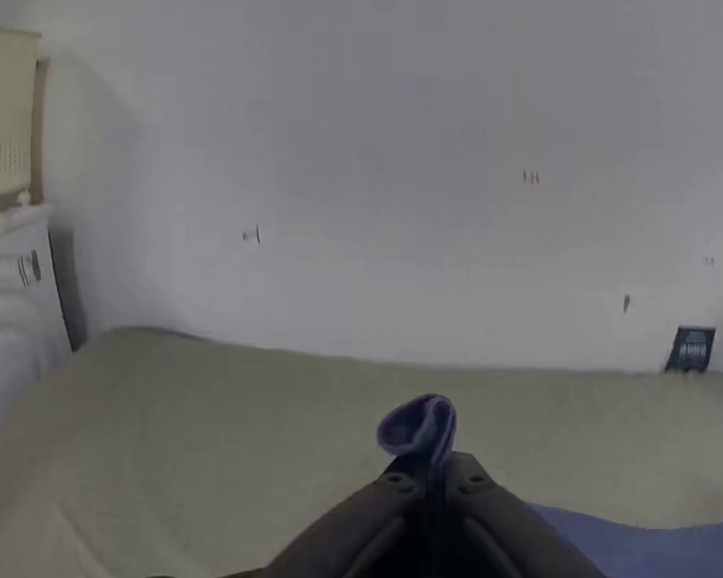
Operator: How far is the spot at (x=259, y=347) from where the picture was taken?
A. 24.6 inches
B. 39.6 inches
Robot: B.
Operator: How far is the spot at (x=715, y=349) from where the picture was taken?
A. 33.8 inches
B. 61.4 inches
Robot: A.
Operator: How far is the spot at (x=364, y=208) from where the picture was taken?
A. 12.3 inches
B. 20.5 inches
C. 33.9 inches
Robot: C.
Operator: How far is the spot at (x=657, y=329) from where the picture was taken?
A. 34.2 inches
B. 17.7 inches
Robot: A.
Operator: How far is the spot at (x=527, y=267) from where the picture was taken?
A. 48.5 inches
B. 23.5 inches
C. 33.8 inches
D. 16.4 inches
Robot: C.
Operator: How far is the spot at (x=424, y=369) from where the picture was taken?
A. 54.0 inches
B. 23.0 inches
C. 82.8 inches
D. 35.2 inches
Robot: D.
